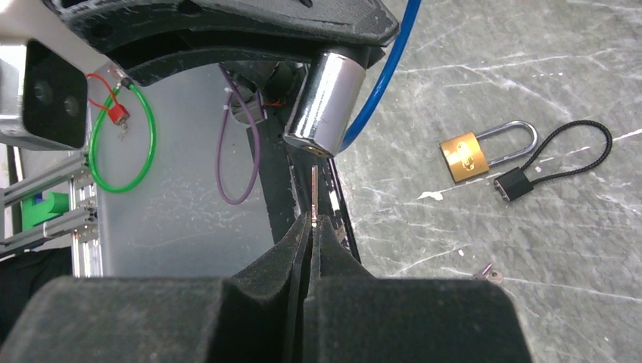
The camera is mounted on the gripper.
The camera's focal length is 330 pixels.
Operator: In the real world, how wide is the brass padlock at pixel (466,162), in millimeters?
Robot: 49 millimeters
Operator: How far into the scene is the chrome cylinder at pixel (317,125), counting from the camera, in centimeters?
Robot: 13.2 centimeters
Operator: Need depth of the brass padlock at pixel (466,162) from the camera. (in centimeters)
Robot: 42.8 centimeters
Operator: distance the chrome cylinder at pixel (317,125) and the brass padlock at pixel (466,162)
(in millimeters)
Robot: 350 millimeters
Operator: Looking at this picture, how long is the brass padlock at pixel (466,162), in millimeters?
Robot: 116 millimeters
